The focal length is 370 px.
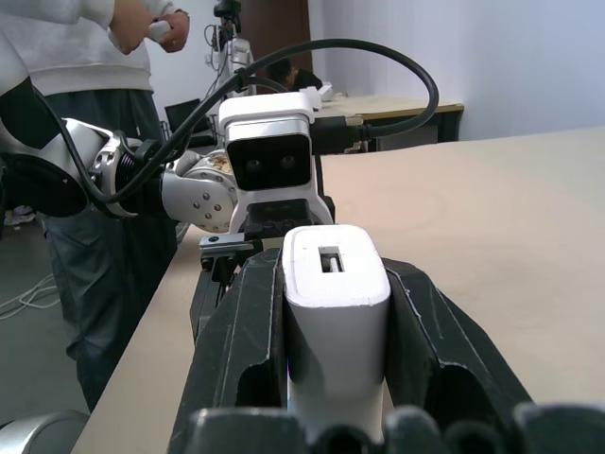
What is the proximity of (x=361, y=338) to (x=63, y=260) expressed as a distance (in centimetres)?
88.2

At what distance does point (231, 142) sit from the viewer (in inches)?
6.81

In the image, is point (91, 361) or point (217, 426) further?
point (91, 361)

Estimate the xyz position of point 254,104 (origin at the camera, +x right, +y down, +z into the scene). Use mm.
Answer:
(-20, -58, 177)

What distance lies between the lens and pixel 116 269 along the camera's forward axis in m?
0.815

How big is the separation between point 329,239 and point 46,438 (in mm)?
337

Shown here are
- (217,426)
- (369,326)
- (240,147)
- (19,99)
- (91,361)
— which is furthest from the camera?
(91,361)

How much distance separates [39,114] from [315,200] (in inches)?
8.95

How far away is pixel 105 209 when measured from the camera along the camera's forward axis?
29.7cm

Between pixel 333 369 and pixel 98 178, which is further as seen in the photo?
pixel 98 178

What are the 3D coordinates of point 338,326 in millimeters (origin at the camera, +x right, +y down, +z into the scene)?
(8, 19, 72)

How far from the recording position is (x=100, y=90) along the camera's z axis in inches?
32.55

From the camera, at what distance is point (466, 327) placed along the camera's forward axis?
6.4 cm

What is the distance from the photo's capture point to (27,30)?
73.3 cm

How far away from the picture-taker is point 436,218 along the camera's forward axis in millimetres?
409

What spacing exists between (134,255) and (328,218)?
29.57 inches

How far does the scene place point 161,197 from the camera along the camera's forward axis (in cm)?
30.5
